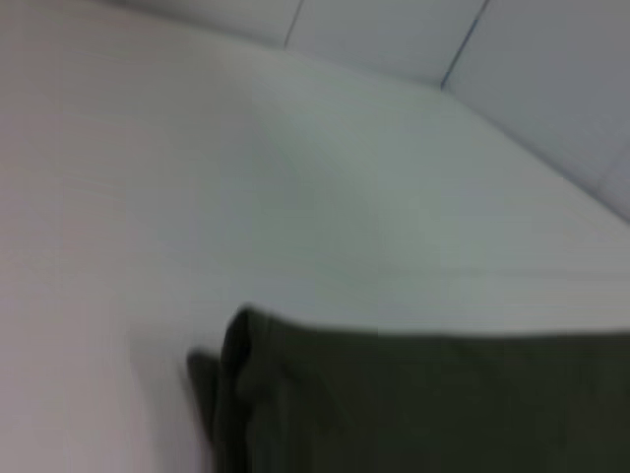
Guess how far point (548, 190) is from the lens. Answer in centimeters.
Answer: About 90.1 centimeters.
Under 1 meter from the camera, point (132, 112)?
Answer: yes
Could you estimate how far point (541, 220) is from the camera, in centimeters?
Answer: Estimated at 77.1 centimeters.
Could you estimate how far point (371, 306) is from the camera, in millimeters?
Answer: Close to 441 millimeters.
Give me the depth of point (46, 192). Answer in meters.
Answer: Estimated at 0.405 meters.
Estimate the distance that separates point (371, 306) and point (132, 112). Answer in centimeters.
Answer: Just about 29.6 centimeters.
